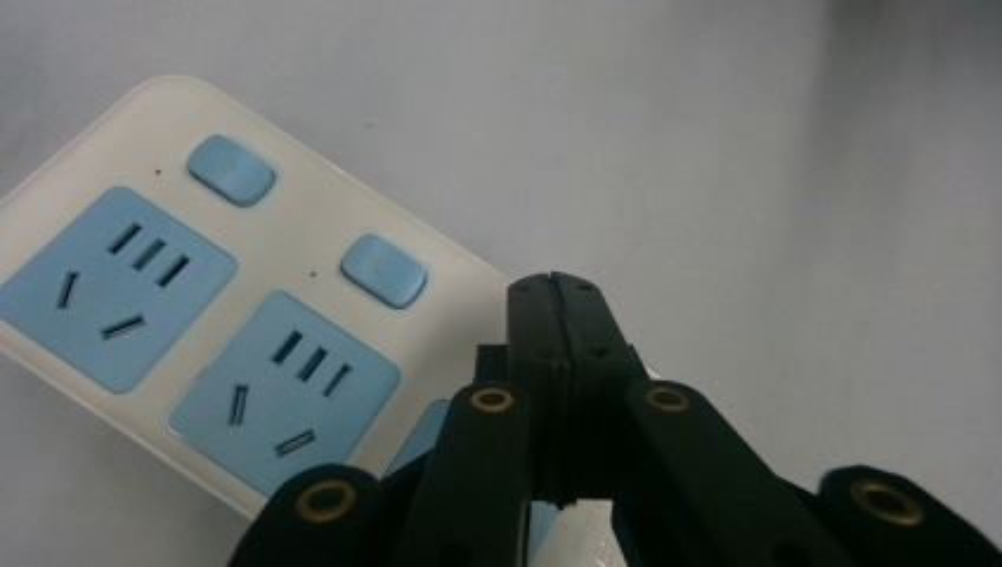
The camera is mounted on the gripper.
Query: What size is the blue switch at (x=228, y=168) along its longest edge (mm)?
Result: 19 millimeters
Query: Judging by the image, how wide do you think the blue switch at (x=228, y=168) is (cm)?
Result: 1.2 centimeters
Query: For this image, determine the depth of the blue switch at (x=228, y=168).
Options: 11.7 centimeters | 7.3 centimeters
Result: 11.7 centimeters
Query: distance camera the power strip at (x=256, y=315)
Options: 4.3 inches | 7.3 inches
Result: 4.3 inches
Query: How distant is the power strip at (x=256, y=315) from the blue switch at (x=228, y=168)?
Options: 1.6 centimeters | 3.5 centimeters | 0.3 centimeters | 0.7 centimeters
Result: 3.5 centimeters
